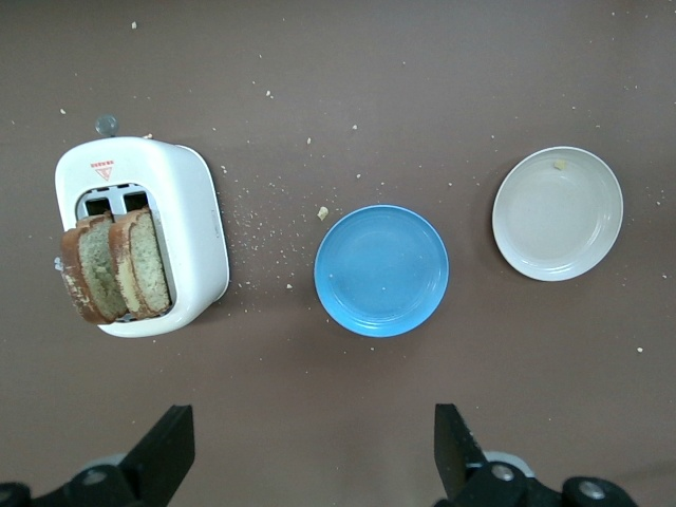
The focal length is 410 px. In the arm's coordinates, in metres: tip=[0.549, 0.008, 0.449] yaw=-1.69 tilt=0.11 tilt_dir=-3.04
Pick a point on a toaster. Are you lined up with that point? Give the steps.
Toaster: pixel (190, 227)
Where the gripper would land: (327, 243)
Error right in the picture ≈ -0.154 m
Error up in the picture ≈ 0.040 m
Picture right, in the arm's axes = (cos(yaw), sin(yaw)) = (cos(-1.69), sin(-1.69)) = (-0.119, -0.993)
Picture up, in the arm's axes = (-sin(yaw), cos(yaw)) = (0.993, -0.119)
Move = error right * picture right + error up * picture up = -0.154 * (-0.119, -0.993) + 0.040 * (0.993, -0.119) = (0.058, 0.148) m
Goal = tip + move = (0.549, 0.008) + (0.058, 0.148) = (0.607, 0.156) m
Distance to move = sqrt(0.058^2 + 0.148^2) = 0.159 m
Lined up (within 0.02 m)? 0.159 >= 0.02, so no
